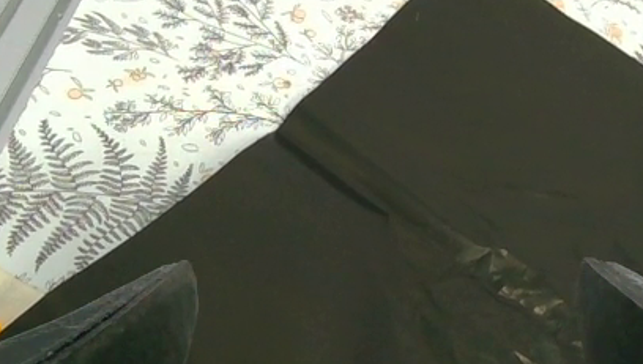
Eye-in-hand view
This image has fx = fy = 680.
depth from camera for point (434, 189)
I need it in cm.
46.1

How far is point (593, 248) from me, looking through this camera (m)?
0.458

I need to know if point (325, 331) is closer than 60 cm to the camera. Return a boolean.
True

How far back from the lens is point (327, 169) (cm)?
45.5

